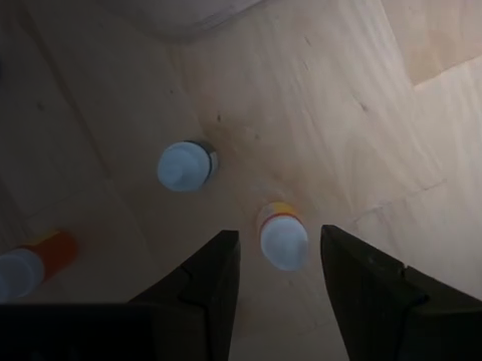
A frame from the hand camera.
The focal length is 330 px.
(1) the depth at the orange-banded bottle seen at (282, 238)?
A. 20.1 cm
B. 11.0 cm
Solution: B.
